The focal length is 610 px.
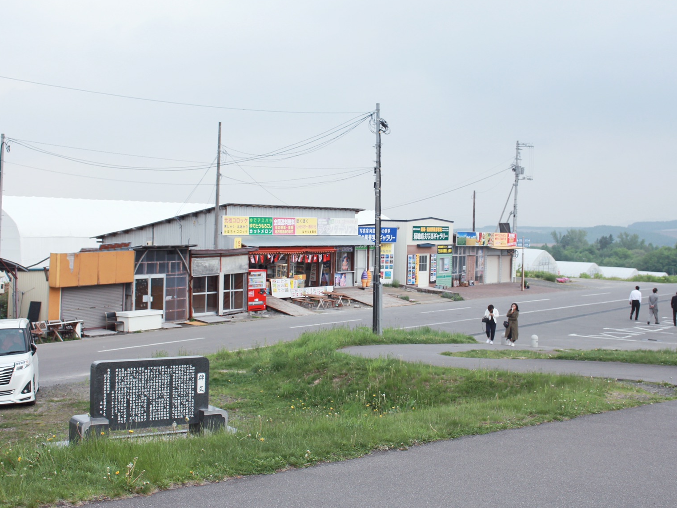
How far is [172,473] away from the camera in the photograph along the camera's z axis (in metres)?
6.33

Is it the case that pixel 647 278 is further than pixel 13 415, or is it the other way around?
pixel 647 278

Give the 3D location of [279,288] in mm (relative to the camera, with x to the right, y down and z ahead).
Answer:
(-3513, 2082, 36695)

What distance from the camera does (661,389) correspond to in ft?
38.4

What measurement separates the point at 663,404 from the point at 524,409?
2549 millimetres

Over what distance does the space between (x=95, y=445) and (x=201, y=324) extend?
870 inches

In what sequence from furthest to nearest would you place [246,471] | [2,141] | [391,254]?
[391,254] → [2,141] → [246,471]

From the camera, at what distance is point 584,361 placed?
16.2m

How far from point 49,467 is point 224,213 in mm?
29767

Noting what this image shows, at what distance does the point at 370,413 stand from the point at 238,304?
2219cm

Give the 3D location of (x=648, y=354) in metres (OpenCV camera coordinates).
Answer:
(8.69, 2.83, 16.68)

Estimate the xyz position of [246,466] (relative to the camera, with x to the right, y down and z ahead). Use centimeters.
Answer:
(-99, 230, 670)

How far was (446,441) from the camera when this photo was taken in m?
7.93

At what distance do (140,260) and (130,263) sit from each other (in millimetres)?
760

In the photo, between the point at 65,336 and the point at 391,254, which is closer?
the point at 65,336

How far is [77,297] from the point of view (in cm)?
2609

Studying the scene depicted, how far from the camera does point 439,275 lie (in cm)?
4812

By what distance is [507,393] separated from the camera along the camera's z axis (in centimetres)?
1182

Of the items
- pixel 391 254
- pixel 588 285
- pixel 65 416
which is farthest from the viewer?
pixel 588 285

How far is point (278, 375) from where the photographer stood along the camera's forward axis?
1566 cm

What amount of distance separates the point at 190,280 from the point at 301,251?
378 inches

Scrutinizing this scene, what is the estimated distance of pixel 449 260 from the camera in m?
48.7

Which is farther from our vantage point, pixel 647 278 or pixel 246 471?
pixel 647 278
